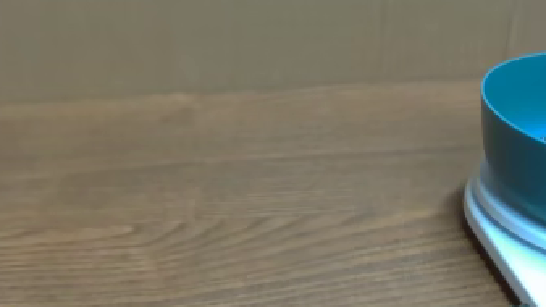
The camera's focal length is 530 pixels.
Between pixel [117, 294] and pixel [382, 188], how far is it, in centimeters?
22.3 centimeters

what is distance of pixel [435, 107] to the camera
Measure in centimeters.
56.1 centimeters

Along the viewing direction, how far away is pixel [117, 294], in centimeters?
33.5 centimeters

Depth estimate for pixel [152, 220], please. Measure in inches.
15.8 inches

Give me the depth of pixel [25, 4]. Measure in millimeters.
557 millimeters

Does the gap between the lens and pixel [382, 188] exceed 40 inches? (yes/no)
no

